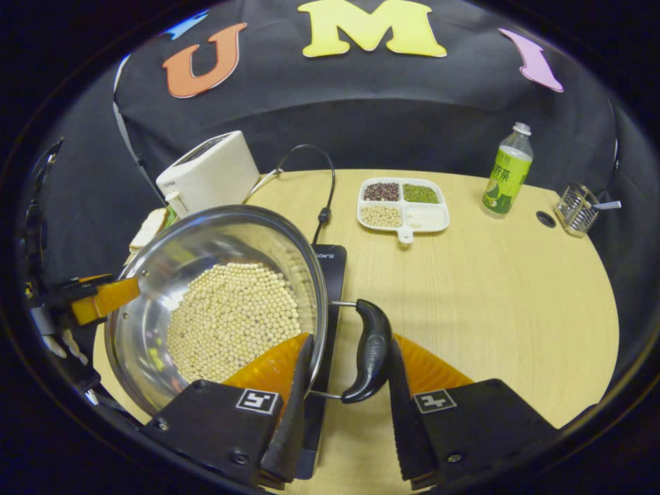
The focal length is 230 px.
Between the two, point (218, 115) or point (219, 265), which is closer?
point (219, 265)

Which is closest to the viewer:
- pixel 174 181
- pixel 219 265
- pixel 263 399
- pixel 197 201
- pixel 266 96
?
pixel 263 399

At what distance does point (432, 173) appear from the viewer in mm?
457

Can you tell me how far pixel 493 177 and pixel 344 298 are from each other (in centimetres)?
34.6

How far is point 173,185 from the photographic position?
0.305 m

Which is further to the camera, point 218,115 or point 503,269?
point 218,115

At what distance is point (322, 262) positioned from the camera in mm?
256

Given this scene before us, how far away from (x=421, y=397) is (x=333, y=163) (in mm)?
633

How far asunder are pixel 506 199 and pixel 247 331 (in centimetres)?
45.1

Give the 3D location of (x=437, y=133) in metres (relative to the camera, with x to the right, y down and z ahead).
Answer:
(0.279, -0.351, 0.462)

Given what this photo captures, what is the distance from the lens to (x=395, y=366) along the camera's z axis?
0.096 meters

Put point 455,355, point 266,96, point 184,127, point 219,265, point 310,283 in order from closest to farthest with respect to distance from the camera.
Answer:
point 310,283
point 455,355
point 219,265
point 266,96
point 184,127

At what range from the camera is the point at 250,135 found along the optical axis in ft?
1.762

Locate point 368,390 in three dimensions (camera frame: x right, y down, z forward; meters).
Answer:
(0.019, 0.088, 0.094)

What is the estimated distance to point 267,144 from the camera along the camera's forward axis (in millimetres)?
561

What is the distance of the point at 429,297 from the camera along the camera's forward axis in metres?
0.260

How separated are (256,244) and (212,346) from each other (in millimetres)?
139

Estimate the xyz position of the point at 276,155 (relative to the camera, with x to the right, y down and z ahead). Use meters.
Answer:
(-0.161, -0.307, 0.588)

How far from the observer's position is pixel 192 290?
0.239 m

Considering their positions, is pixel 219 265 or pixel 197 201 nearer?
pixel 219 265

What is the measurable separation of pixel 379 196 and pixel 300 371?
14.49 inches

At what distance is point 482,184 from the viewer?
1.342 feet

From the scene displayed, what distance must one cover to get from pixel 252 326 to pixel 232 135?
1.441 feet
